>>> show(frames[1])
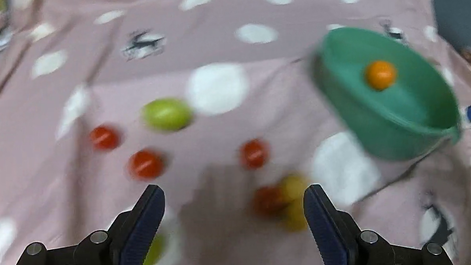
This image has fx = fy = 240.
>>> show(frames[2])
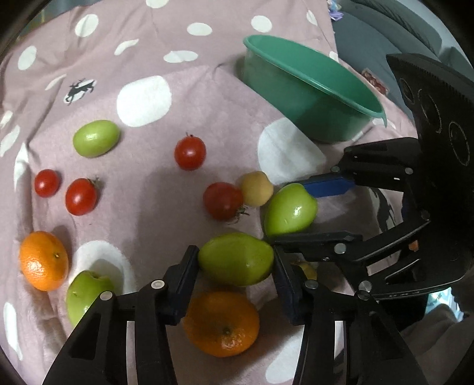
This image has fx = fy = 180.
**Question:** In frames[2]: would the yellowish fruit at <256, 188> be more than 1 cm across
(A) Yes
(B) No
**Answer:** A

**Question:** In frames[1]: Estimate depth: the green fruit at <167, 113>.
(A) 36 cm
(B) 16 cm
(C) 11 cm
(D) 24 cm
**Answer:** D

